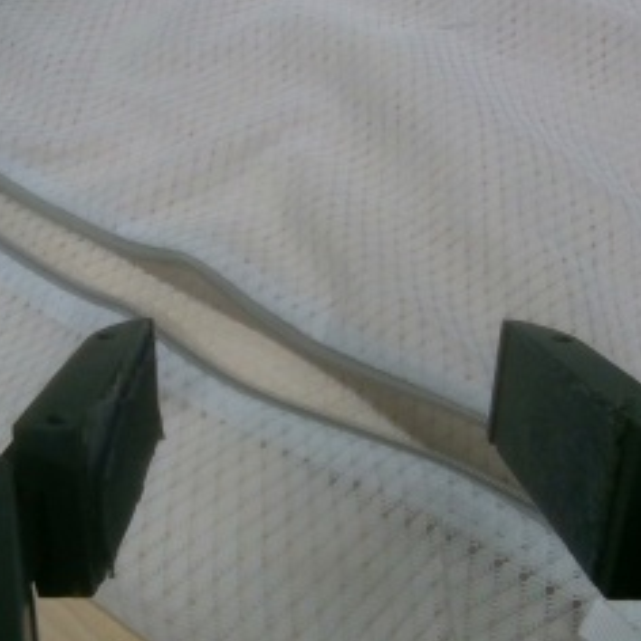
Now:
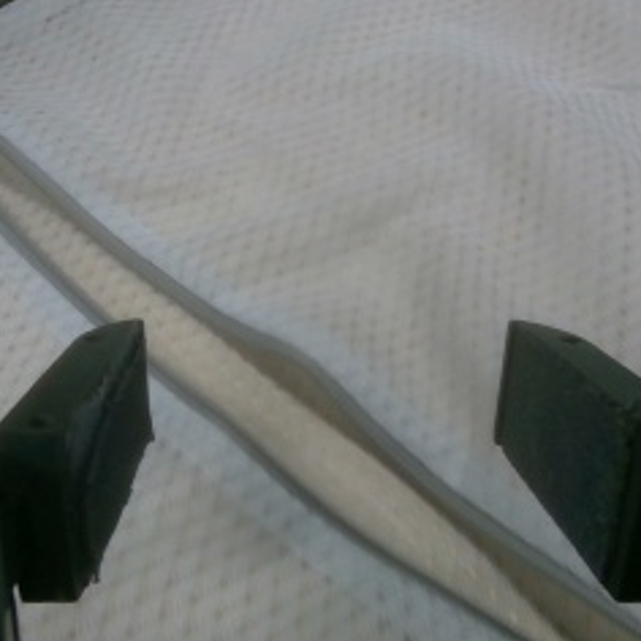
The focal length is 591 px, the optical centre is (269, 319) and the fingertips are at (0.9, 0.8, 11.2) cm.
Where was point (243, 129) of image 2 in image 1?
[133, 97]
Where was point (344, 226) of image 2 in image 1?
[222, 160]
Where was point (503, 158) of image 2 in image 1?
[353, 92]
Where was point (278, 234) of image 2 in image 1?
[166, 173]
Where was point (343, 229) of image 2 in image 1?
[221, 163]
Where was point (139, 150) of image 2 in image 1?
[46, 123]
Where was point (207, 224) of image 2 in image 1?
[108, 174]
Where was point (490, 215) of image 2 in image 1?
[344, 138]
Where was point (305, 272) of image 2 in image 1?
[192, 200]
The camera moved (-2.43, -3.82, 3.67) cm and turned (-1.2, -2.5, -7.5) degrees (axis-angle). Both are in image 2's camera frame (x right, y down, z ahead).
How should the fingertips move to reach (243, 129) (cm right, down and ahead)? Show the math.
Same point in image 1: (133, 97)
Lens distortion: small
Without the rotation = (133, 97) rotated by (1.2, 2.5, 7.5) degrees = (190, 70)
Disparity in y = 70 − 129 = -59 px
Pixels from centre = 70 − 319 = -249 px
Depth = (focal length × move down − pixels from centre × move ahead) / disparity = (591 × (-3.82) − (-249) × 3.67) / (-59) = (-2257.62 − (-913.83)) / (-59) = -1343.79 / (-59) = 22.8 cm
Right of the camera = (x − centre x) × depth / focal length = (243 − 269) × 22.8 / 591 = -1.0 cm
Down from the camera = (y − centre y) × depth / focal length = (129 − 319) × 22.8 / 591 = -7.3 cm
From the fingertips = (right, down, depth) − fingertips = (-1.0, -7.3, 22.8) − (0.9, 0.8, 11.2) = (-1.9, -8.1, 11.6) cm
If I closed now, would that point be between the fingertips? no
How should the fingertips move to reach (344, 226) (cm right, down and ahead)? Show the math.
Same point in image 1: (222, 160)
Lens distortion: small
Without the rotation = (222, 160) rotated by (1.2, 2.5, 7.5) degrees = (270, 144)
Disparity in y = 144 − 226 = -82 px
Pixels from centre = 144 − 319 = -175 px
Depth = (focal length × move down − pixels from centre × move ahead) / disparity = (591 × (-3.82) − (-175) × 3.67) / (-82) = (-2257.62 − (-642.25)) / (-82) = -1615.37 / (-82) = 19.7 cm
Right of the camera = (x − centre x) × depth / focal length = (344 − 269) × 19.7 / 591 = 2.5 cm
Down from the camera = (y − centre y) × depth / focal length = (226 − 319) × 19.7 / 591 = -3.1 cm
From the fingertips = (right, down, depth) − fingertips = (2.5, -3.1, 19.7) − (0.9, 0.8, 11.2) = (1.6, -3.9, 8.5) cm
If I closed now, would that point be between the fingertips? no
